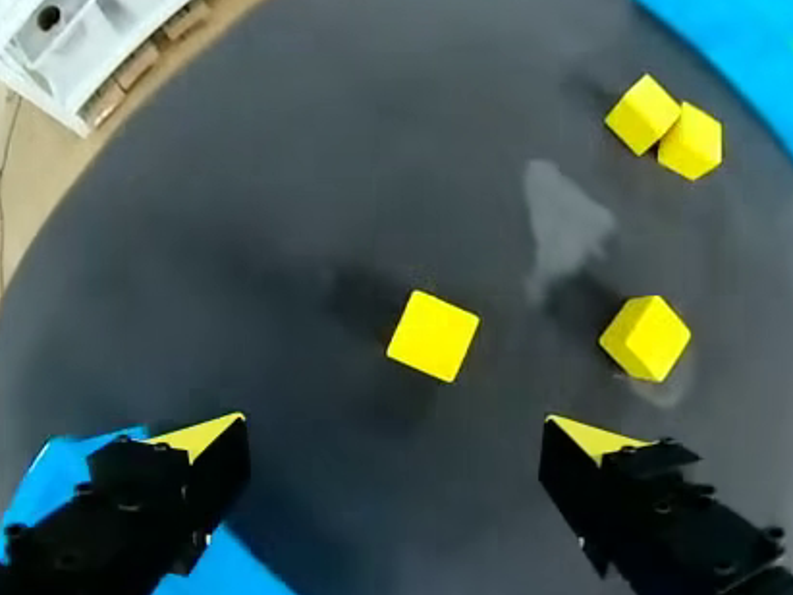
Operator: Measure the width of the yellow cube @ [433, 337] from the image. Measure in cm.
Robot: Just about 3.0 cm.
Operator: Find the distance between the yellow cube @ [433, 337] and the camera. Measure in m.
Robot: It's 0.165 m away.
